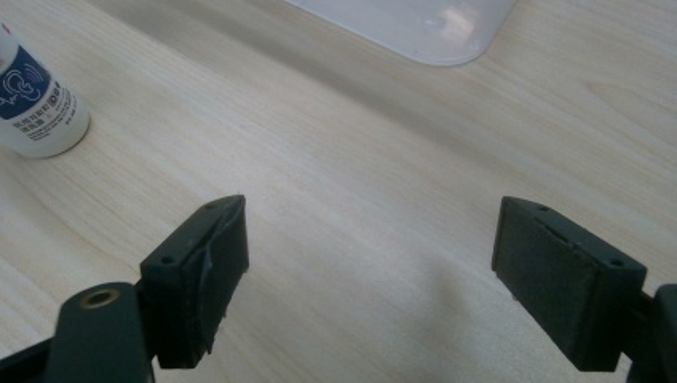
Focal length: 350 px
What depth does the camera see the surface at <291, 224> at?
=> The distance from the camera to the surface at <291, 224> is 0.13 meters.
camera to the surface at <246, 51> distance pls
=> The surface at <246, 51> lies at roughly 0.17 meters from the camera.
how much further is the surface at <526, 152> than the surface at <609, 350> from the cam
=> In this image, the surface at <526, 152> is behind the surface at <609, 350> by roughly 0.08 meters.
